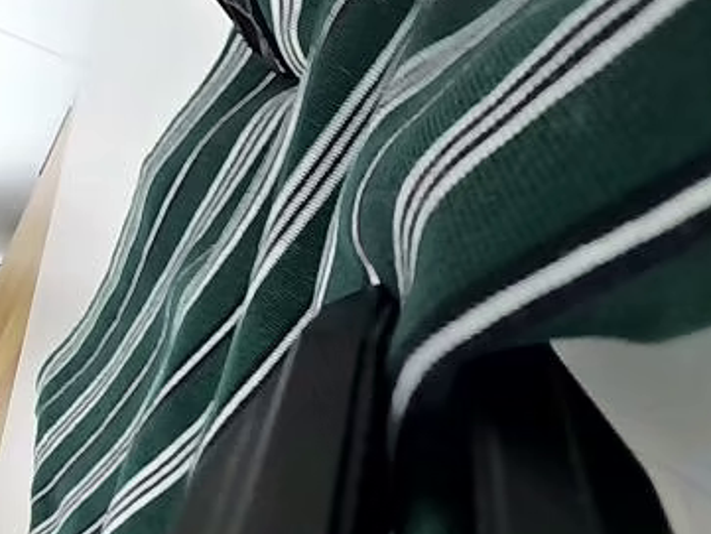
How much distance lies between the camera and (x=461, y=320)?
6.4 cm

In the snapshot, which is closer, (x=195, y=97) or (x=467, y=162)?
(x=467, y=162)

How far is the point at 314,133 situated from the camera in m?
0.145

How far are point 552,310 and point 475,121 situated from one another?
1.02 inches

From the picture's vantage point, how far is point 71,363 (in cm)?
30.4

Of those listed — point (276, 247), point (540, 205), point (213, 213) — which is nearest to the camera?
point (540, 205)

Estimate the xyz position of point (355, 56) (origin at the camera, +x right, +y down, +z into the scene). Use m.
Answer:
(0.000, -0.050, 0.143)

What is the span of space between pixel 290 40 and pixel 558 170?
13.2cm

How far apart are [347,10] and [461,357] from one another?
0.110 metres

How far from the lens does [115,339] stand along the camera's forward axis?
0.901ft

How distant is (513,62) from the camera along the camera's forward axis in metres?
0.073

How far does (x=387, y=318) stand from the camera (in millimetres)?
72

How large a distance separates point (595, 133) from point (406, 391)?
35mm

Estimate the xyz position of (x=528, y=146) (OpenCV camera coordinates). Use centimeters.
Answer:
(2.0, -1.4, 6.6)

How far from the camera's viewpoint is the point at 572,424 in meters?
0.059

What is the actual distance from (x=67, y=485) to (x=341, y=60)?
8.75 inches

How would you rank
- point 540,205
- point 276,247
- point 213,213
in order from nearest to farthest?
1. point 540,205
2. point 276,247
3. point 213,213

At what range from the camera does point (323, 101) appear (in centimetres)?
14.6

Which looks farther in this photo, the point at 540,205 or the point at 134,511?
the point at 134,511

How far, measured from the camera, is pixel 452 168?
0.072 m

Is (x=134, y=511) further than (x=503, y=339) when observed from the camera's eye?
Yes

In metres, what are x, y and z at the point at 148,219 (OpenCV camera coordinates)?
(-0.082, -0.019, 0.257)

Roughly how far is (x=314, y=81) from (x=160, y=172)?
123 millimetres
